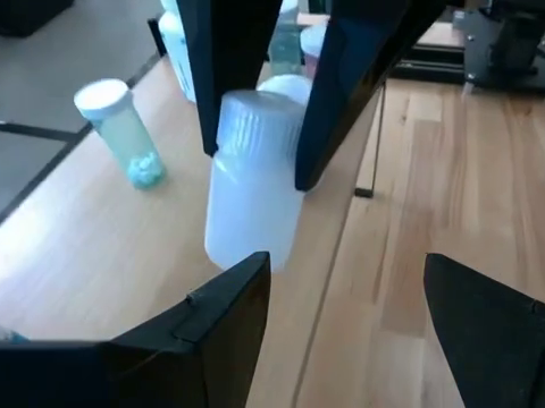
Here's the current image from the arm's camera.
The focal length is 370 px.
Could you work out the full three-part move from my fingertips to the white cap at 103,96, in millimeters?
left: 123, up: 45, forward: 100
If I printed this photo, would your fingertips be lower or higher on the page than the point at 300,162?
lower
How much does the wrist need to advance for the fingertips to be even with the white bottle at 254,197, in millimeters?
18
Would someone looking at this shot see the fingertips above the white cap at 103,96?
no
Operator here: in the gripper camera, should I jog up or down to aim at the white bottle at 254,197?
up
